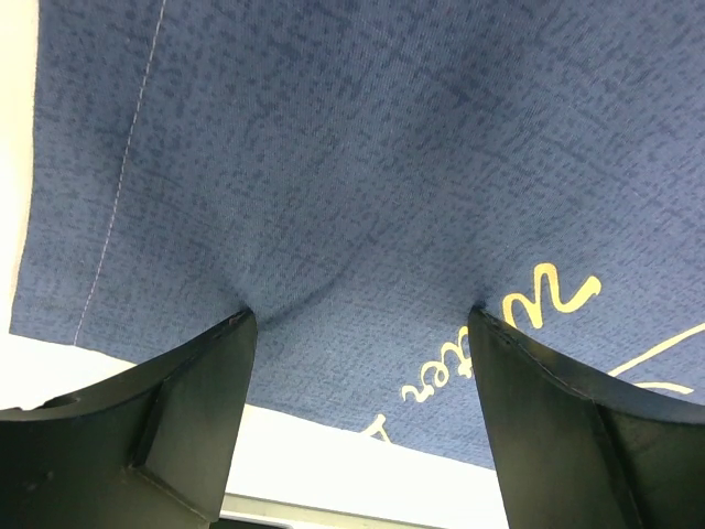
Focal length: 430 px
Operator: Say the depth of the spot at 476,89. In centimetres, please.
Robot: 9.5
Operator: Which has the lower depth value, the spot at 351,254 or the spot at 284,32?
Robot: spot at 284,32
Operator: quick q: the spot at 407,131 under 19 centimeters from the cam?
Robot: Yep
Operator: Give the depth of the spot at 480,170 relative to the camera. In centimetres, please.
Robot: 10.8
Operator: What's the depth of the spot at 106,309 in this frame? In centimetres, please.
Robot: 14.2
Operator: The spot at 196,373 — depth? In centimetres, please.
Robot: 9.7
